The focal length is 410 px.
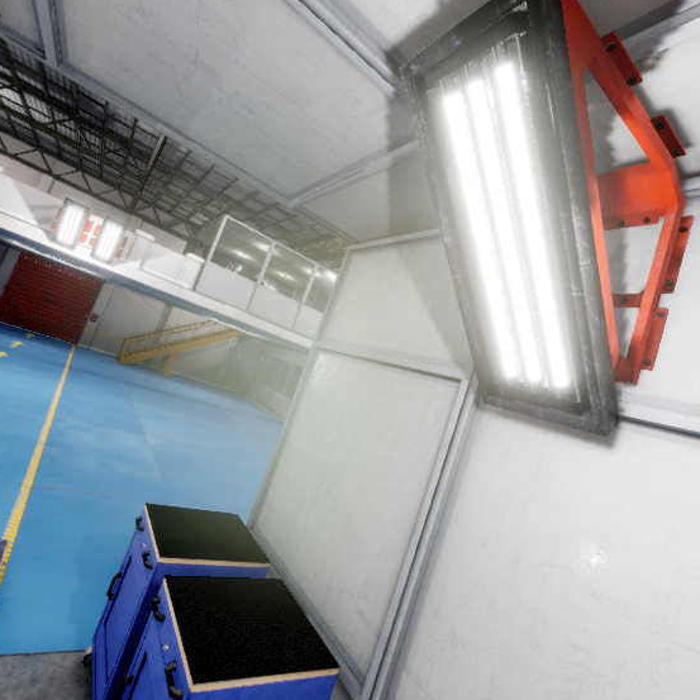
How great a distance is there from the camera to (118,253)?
12.8 m

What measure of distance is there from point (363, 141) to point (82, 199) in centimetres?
2539

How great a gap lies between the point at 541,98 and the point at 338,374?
101 inches

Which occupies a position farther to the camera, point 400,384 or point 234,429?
point 234,429

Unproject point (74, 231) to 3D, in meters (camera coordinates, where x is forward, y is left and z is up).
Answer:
(11.60, 8.02, 3.46)

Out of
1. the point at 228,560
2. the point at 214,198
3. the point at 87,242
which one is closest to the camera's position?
the point at 228,560

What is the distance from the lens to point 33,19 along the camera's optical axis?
7.65 ft

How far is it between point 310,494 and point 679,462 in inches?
97.2

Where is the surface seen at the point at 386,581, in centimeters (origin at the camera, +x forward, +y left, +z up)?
(243, -21, -136)

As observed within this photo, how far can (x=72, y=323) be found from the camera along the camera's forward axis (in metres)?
22.3

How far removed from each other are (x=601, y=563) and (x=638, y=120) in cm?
171

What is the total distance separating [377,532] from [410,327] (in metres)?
1.41

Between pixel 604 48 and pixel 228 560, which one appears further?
pixel 228 560

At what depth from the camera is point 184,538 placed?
2.93 m

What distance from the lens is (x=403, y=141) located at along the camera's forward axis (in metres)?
2.28

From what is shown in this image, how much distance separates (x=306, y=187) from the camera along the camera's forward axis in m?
3.28

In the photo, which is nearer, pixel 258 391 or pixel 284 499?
pixel 284 499

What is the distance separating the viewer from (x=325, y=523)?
3.04 m

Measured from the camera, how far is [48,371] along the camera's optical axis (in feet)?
44.3

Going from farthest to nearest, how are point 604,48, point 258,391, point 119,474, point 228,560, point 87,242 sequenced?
point 258,391 > point 87,242 > point 119,474 > point 228,560 > point 604,48

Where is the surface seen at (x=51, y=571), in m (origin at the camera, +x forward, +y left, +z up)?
(4.27, 3.13, -2.32)

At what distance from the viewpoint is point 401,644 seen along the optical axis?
2.20m

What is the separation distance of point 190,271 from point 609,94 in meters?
14.2
